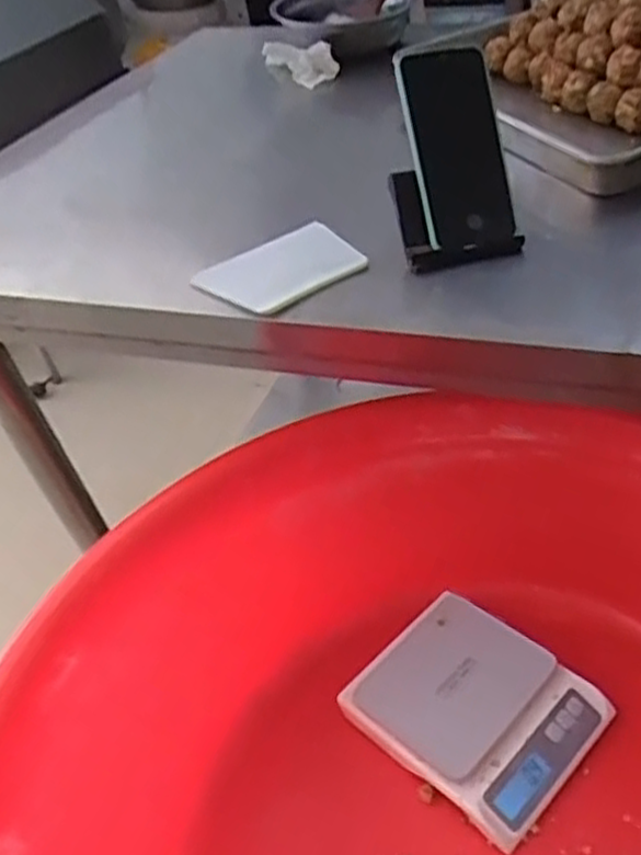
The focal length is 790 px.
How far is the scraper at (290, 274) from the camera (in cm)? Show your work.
Opposite edges: (191, 284), (368, 260)
True size across the view ≈ 14.6 cm
Size in pixels = √((368 - 191)² + (284 - 260)²) = 179 px
Distance = focal length · true size / size in pixels = 790 · 14.6 / 179 = 64.4 cm
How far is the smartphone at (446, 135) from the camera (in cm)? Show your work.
Opposite edges: (435, 45), (475, 247)
True size across the view ≈ 16.9 cm
Size in pixels = √((475 - 435)² + (247 - 45)²) = 206 px
Distance = focal length · true size / size in pixels = 790 · 16.9 / 206 = 64.8 cm
